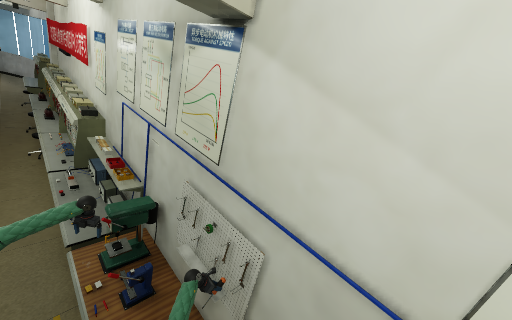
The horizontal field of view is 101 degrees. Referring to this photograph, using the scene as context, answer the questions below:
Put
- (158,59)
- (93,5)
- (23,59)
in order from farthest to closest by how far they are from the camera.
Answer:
(23,59) > (93,5) > (158,59)

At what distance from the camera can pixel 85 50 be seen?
3.586m

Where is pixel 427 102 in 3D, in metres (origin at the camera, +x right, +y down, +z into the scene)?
(0.523, -0.175, 0.647)

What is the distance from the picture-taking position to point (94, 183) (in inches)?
117.94

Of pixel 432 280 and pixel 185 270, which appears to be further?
pixel 185 270

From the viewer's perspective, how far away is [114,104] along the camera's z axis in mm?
2859

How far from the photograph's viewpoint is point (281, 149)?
1039 mm

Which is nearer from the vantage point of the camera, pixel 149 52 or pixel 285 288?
pixel 285 288

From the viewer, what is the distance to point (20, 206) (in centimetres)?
331.1

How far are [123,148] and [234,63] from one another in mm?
2299

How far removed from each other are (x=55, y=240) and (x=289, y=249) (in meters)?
3.541

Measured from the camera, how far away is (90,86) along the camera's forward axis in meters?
3.728

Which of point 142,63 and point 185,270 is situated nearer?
point 185,270

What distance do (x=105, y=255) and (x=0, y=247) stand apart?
3.754 ft

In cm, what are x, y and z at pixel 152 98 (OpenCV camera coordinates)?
(-97.2, -57.7, 199.2)

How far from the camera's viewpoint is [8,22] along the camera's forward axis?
30.631ft

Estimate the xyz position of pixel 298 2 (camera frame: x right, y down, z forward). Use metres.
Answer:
(0.181, -0.669, 0.901)

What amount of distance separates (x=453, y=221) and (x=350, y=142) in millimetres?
383

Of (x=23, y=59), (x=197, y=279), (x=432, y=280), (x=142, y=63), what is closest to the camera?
(x=432, y=280)

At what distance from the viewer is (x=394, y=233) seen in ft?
2.436

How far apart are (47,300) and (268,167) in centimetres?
296.7

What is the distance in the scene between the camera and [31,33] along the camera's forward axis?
914.7 centimetres

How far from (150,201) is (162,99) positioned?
3.115 ft
